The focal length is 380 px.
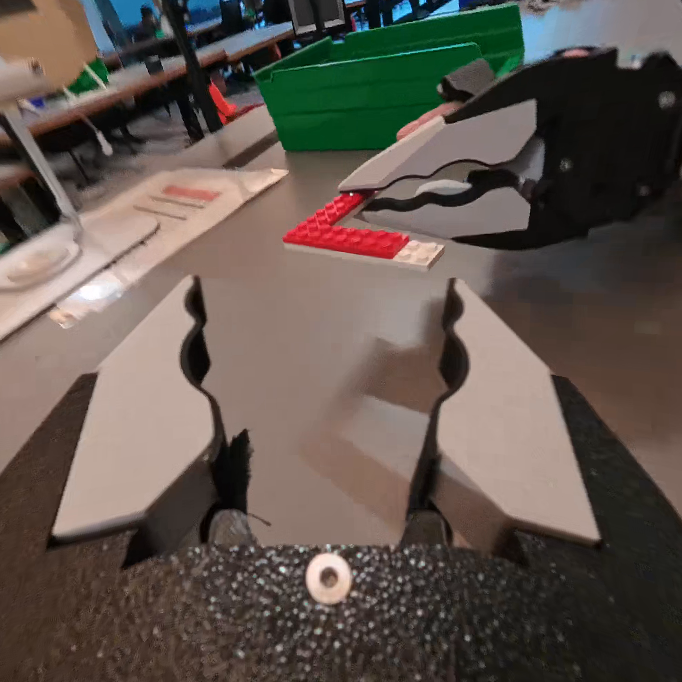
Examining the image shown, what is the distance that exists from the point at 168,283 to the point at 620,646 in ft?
1.165

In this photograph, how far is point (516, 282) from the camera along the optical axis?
0.855 feet

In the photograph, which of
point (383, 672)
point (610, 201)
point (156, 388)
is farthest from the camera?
point (610, 201)

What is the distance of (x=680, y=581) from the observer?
0.058m

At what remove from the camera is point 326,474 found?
0.190m

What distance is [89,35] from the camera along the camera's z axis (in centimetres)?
143.5

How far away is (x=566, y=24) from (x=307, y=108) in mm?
869

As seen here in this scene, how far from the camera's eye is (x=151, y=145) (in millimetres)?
3784

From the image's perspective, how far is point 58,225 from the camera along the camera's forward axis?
461 mm

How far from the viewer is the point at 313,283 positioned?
0.300m

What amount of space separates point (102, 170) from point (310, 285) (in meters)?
4.244

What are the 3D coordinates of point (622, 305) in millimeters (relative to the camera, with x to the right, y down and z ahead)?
(166, -23, 232)

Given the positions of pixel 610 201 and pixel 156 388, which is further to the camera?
pixel 610 201

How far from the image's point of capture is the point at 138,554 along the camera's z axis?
0.199ft

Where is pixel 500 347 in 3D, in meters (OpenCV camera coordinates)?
(0.040, 0.001, 0.099)

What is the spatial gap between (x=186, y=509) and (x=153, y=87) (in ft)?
7.373

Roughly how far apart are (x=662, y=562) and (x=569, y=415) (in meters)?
0.028

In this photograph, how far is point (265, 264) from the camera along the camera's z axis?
1.087 ft

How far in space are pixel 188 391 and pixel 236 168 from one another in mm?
514

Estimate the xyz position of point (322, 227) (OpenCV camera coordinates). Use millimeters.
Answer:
(-10, -56, 183)

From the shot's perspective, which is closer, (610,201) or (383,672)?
(383,672)

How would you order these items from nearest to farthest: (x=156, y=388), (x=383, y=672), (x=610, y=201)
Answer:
(x=383, y=672)
(x=156, y=388)
(x=610, y=201)
